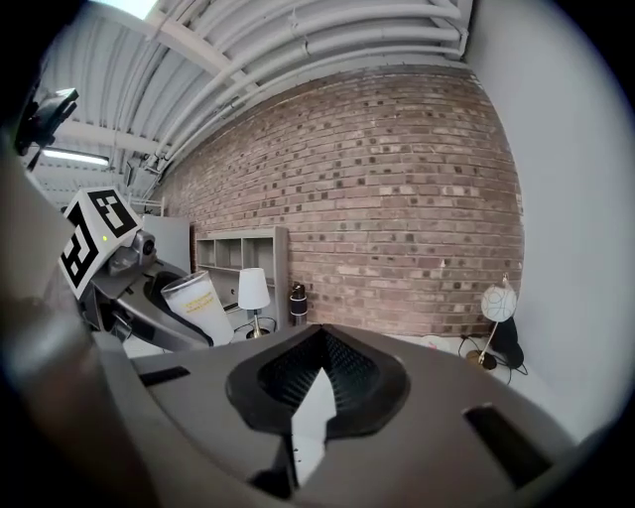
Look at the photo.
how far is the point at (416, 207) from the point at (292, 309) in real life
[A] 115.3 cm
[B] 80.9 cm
B
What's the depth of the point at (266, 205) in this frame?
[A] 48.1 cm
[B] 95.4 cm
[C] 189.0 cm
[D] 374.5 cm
B
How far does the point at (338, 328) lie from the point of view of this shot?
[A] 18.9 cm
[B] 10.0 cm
B
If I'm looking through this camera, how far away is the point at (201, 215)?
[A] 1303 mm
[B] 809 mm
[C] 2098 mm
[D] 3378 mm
A
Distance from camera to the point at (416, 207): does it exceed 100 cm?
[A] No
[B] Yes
A
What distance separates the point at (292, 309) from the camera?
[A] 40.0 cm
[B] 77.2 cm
B
